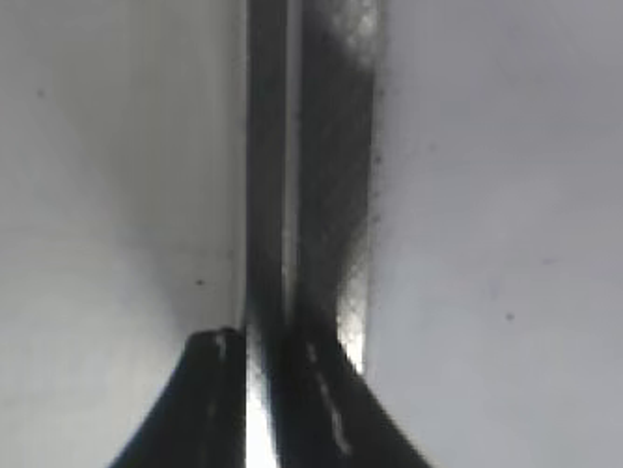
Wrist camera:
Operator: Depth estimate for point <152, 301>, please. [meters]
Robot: 0.123m
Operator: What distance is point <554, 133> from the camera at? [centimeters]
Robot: 11.8cm
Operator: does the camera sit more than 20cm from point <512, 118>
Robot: no
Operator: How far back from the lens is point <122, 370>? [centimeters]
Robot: 12.7cm
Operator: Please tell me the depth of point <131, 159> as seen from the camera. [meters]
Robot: 0.114m
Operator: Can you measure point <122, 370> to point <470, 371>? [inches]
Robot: 1.9in
